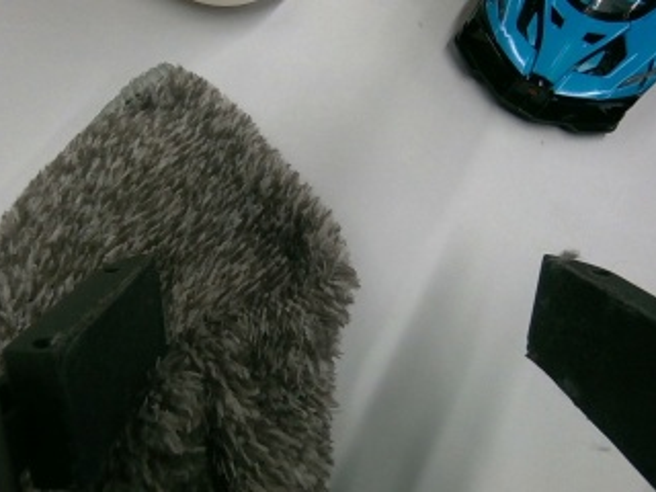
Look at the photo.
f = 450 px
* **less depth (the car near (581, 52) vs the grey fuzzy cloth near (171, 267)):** The grey fuzzy cloth
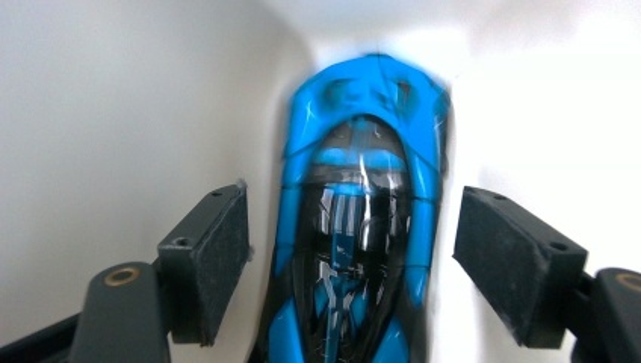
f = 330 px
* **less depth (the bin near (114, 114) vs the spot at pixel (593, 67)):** The spot at pixel (593, 67)
